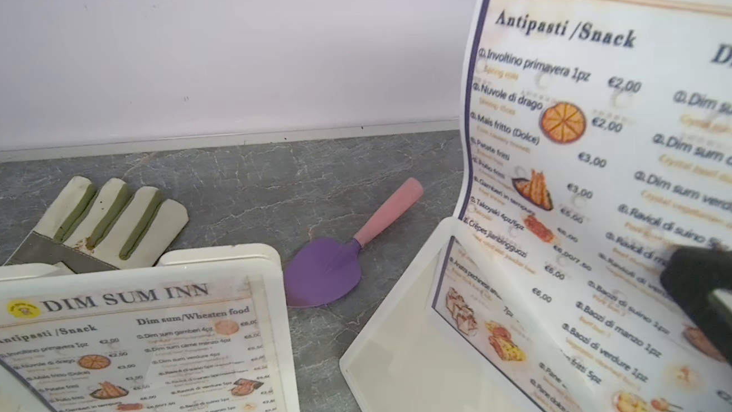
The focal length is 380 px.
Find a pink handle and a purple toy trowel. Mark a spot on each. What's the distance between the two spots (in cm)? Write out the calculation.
Pink handle: pixel (404, 197), depth: about 45.8 cm
Purple toy trowel: pixel (323, 274), depth: about 42.6 cm
Offset in the image plane: about 12.9 cm
Depth offset = 45.8 - 42.6 = 3.2 cm
Distance = sqrt(offset in the image plane^2 + depth offset^2) = sqrt(12.9^2 + 3.2^2) = 13.3 cm
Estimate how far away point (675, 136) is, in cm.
12.2
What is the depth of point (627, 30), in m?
0.12
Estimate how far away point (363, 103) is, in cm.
53.4
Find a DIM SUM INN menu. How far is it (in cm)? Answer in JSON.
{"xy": [152, 367], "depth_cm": 23.3}
